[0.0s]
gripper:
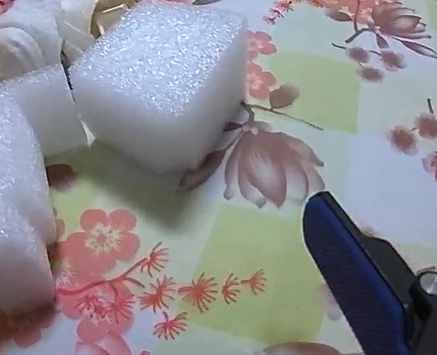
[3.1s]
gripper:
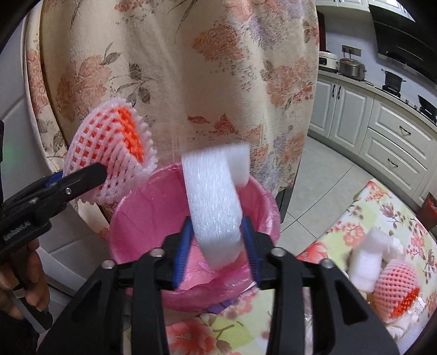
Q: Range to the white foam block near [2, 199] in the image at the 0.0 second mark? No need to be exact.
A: 13 cm.
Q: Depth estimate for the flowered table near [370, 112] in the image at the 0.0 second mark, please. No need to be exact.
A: 22 cm.
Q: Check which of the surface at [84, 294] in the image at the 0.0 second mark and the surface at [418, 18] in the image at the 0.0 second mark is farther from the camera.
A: The surface at [418, 18] in the image at the 0.0 second mark.
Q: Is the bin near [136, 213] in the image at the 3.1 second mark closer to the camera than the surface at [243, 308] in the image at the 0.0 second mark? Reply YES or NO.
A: NO.
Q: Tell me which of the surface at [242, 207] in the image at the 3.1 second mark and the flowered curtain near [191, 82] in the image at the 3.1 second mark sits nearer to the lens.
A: The flowered curtain near [191, 82] in the image at the 3.1 second mark.
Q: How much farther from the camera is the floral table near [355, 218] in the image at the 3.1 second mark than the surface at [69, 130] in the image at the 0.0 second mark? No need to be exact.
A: 6 cm.
